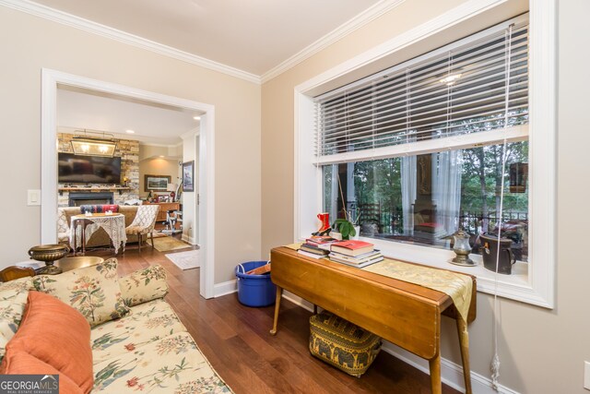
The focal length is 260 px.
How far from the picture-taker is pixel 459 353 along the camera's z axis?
5.21 feet

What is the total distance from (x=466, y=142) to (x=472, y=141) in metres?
0.03

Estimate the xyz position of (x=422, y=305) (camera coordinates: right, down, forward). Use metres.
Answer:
(0.59, 0.51, 1.21)

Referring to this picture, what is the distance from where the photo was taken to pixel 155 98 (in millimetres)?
2480

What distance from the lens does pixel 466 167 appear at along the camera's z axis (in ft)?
5.83

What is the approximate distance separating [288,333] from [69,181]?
7.28 meters

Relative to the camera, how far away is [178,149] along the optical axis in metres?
8.20

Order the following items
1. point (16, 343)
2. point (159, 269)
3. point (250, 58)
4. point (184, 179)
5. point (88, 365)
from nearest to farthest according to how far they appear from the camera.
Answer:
point (16, 343) < point (88, 365) < point (159, 269) < point (250, 58) < point (184, 179)

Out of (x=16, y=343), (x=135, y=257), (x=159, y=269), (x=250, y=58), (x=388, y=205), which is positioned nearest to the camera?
(x=16, y=343)

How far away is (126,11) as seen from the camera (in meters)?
2.01

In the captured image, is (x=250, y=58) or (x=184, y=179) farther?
(x=184, y=179)

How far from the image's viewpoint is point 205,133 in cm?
288

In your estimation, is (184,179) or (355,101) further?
(184,179)

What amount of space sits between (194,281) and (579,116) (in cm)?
376

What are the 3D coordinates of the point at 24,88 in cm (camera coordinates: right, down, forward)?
(-199, -80, 190)

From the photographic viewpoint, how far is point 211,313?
2.55 metres

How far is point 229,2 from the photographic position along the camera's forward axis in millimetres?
1908

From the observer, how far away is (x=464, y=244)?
5.44 feet

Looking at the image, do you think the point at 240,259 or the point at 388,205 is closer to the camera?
the point at 388,205

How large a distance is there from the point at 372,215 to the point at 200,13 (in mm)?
2187

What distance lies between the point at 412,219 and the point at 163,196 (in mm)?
7826

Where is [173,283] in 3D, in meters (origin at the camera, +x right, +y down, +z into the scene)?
(-1.56, 1.12, 3.34)

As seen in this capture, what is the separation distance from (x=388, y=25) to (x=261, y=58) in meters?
1.35
